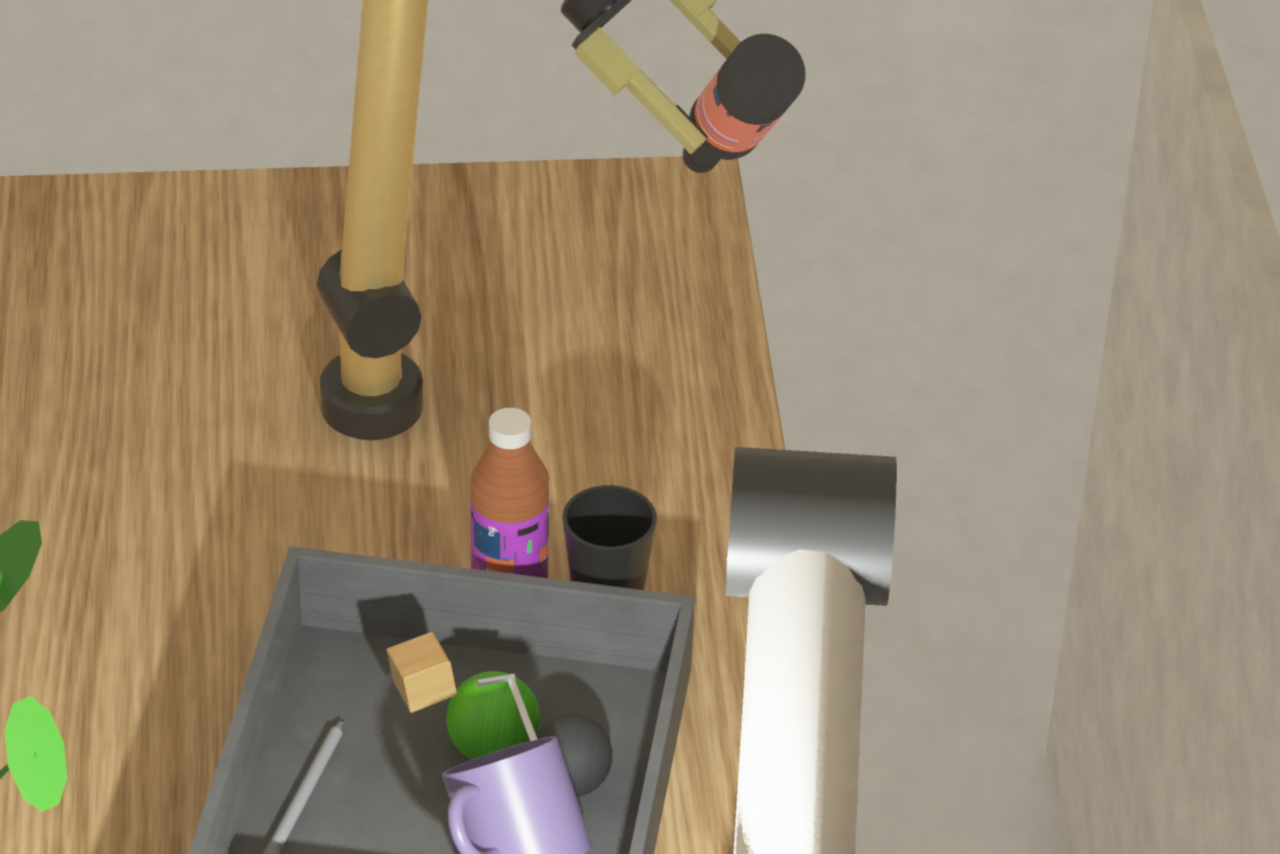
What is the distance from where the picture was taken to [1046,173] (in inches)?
175.64

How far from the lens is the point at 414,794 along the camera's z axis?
2.623 metres

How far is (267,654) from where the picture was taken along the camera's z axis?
103.45 inches

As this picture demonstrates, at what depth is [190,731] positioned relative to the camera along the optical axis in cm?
266.7

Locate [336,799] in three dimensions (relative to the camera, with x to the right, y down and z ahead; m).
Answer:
(-0.215, 0.264, 2.618)

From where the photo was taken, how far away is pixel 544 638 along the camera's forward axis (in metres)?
2.716

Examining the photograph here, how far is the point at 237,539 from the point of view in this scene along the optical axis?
281.8cm

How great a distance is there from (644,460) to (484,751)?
36.8 centimetres

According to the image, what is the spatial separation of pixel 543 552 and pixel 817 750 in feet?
2.227

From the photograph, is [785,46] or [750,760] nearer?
[750,760]

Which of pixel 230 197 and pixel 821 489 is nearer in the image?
pixel 821 489

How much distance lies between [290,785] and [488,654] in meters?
0.191

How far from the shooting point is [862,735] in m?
3.757

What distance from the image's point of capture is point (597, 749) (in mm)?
2593

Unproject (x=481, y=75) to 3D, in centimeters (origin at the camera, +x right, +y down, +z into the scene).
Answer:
(-19.6, -43.6, 458.0)

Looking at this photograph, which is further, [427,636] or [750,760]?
[427,636]

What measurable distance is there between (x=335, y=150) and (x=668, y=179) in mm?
1359

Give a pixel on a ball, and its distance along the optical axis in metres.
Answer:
(581, 749), 2.587 metres
